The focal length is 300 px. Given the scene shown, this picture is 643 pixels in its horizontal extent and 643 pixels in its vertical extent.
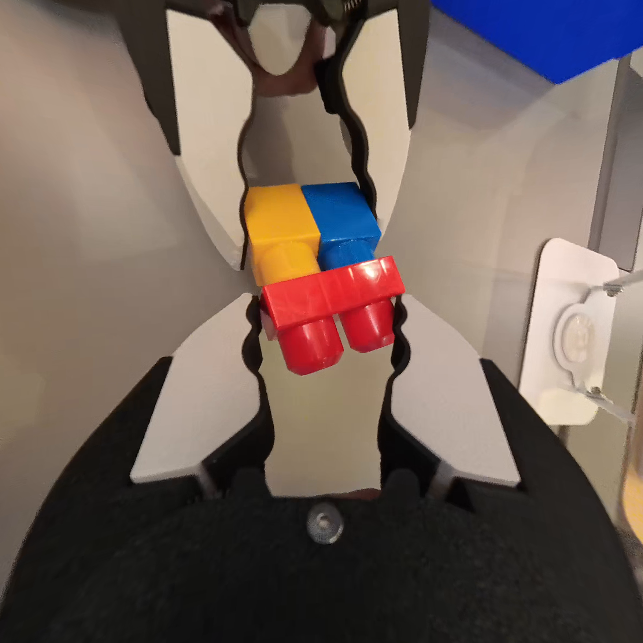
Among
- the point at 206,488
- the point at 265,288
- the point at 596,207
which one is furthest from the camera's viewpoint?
the point at 596,207

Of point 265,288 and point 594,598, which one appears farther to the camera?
point 265,288

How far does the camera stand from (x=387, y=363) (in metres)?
0.277

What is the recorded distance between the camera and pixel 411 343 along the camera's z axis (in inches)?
3.74

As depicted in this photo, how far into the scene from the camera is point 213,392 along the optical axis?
7.9 centimetres

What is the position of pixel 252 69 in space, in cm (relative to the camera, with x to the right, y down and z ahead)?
(-3.2, -11.6, 13.5)

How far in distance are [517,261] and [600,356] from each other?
0.205 meters

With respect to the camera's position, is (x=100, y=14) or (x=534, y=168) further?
(x=534, y=168)

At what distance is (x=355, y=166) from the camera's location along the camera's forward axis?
147 millimetres

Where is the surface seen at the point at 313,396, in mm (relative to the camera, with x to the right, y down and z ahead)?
(-7, 64, 252)

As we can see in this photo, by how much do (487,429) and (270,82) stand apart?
0.174 metres

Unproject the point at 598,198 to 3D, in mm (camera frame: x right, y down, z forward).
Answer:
(362, -160, 376)

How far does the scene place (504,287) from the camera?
1.068 ft

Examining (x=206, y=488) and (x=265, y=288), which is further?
(x=265, y=288)

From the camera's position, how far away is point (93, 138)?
0.602 ft

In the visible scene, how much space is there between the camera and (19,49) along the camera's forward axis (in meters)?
0.168

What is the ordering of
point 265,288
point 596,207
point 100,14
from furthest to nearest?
point 596,207, point 100,14, point 265,288

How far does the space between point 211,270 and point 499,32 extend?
1.142 feet

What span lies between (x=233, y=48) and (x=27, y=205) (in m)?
0.162

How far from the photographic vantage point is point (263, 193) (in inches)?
5.69

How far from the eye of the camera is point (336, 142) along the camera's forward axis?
241 millimetres

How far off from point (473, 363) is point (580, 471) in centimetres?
3.4

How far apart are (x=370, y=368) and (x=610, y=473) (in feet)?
1.523
